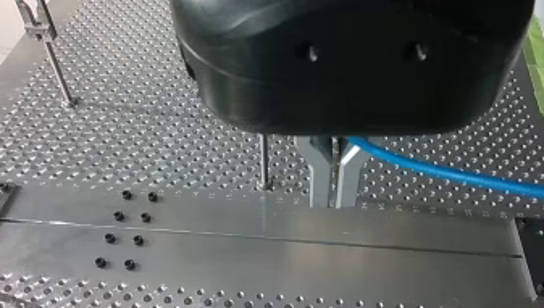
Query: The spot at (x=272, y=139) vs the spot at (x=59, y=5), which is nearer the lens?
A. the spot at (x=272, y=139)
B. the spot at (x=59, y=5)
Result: A
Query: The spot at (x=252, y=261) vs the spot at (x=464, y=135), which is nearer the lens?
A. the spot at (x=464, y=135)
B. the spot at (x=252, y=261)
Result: B
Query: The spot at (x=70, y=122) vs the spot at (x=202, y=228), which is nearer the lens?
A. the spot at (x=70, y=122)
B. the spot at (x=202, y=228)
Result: B
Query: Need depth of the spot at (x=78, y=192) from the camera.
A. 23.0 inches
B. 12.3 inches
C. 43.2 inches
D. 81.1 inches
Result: A
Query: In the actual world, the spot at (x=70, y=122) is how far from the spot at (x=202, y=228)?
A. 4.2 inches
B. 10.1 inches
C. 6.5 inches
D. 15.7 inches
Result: B
